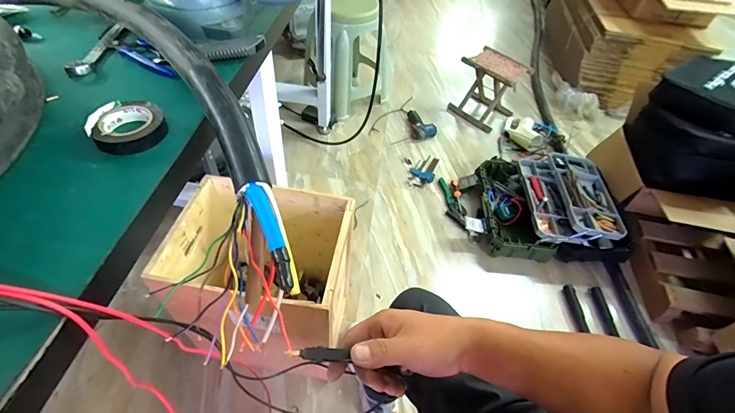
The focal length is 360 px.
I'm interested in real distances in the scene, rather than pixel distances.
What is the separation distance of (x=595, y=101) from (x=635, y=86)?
0.232 metres

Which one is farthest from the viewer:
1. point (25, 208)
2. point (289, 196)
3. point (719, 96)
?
point (719, 96)

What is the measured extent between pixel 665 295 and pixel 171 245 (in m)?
1.552

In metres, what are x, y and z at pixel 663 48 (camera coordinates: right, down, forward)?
(1.620, -0.865, 1.982)

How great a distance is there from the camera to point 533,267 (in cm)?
137.1

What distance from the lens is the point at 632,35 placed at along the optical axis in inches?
73.78

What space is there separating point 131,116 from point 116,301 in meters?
0.984

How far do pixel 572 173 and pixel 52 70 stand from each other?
62.39 inches

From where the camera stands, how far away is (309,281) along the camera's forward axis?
1.140 metres

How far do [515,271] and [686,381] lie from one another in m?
1.097

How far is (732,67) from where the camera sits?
1305mm

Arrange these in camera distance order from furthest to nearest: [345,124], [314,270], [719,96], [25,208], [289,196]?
[345,124]
[719,96]
[314,270]
[289,196]
[25,208]

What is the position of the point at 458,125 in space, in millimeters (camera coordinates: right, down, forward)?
(500, -444, 1987)

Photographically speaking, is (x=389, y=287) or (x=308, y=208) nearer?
(x=308, y=208)

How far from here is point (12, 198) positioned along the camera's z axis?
334 millimetres

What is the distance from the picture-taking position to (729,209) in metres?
1.288

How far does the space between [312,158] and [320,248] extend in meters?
0.749

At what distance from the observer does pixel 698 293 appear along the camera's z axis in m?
1.246

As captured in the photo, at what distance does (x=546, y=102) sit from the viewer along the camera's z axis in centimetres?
222.4

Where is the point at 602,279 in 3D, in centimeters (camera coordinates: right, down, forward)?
(87.1, 27.1, 133.9)

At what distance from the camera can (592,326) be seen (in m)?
1.276

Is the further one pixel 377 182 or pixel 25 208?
pixel 377 182

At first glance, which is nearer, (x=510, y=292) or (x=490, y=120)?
(x=510, y=292)
